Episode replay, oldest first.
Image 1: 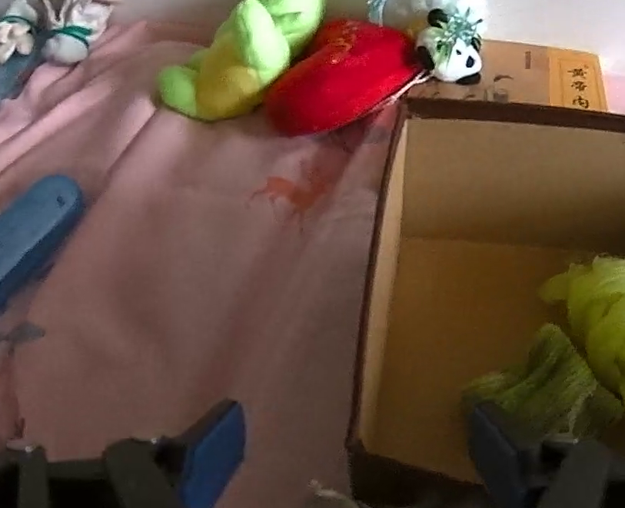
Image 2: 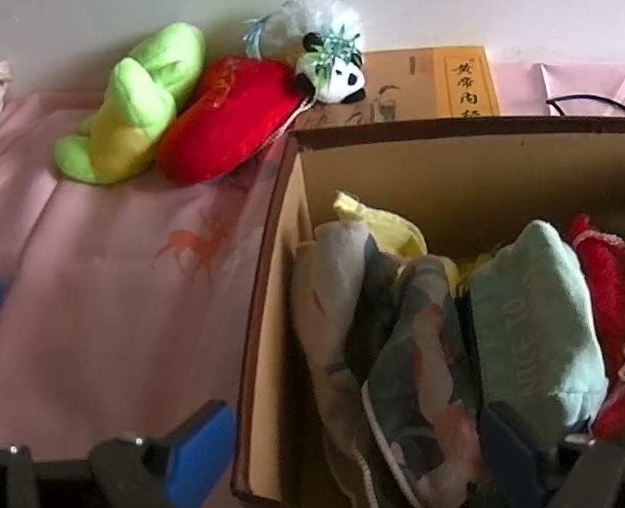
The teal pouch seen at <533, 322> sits 22.0 centimeters from the camera.
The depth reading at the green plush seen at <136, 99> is 45.1 centimeters.
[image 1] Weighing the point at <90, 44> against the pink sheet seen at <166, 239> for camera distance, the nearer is the pink sheet seen at <166, 239>.
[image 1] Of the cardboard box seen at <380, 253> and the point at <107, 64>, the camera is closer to the cardboard box seen at <380, 253>.
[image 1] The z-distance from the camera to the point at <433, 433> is 28.9 centimeters.
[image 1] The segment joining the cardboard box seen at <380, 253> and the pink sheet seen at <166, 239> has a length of 22.6 centimeters.
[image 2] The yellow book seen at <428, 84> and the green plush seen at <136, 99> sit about 26.8 centimeters from each other.
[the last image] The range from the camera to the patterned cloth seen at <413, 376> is 23.8 centimeters.
